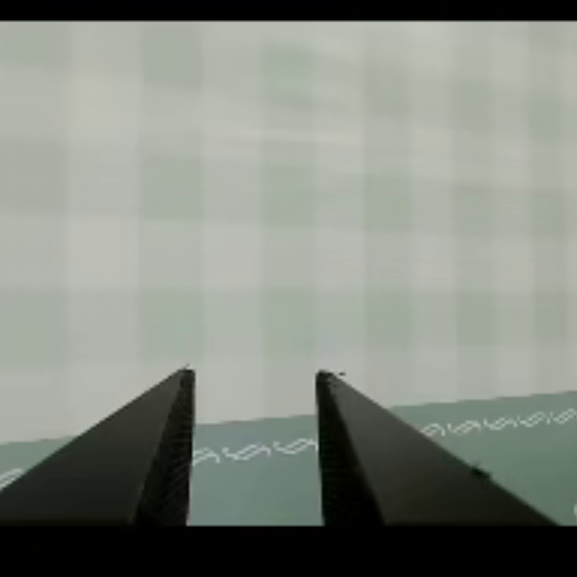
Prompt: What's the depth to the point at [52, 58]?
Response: approximately 38.1 centimetres

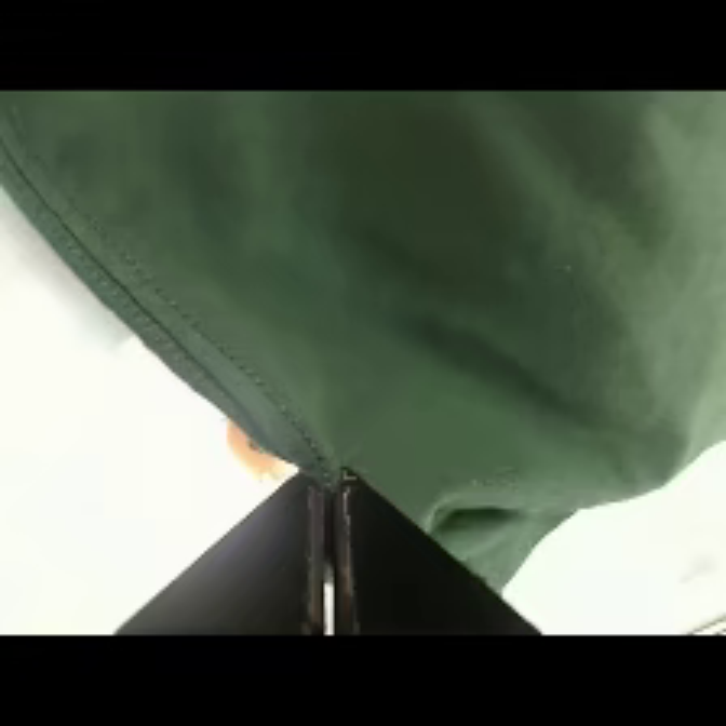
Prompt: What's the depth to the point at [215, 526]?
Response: approximately 24.1 centimetres

